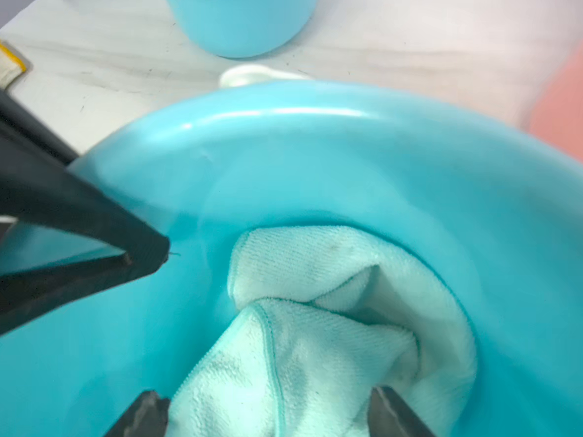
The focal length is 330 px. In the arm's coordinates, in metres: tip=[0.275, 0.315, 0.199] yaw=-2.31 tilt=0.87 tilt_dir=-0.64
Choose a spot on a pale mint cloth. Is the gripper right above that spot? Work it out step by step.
Pale mint cloth: pixel (312, 354)
Where the gripper would land: (284, 390)
Offset right in the image: about 0.016 m
Offset up in the image: about 0.017 m
Image right, in the arm's axes = (cos(yaw), sin(yaw)) = (cos(-2.31), sin(-2.31)) = (-0.674, -0.739)
Image up, in the arm's axes = (-sin(yaw), cos(yaw)) = (0.739, -0.674)
Move = offset right * image right + offset up * image up = 0.016 * (-0.674, -0.739) + 0.017 * (0.739, -0.674) = (0.002, -0.023) m
New position = tip + move = (0.275, 0.315) + (0.002, -0.023) = (0.277, 0.292) m
Length of the move = sqrt(0.002^2 + (-0.023)^2) = 0.023 m
Lined up (within 0.02 m)? 0.023 >= 0.02, so no
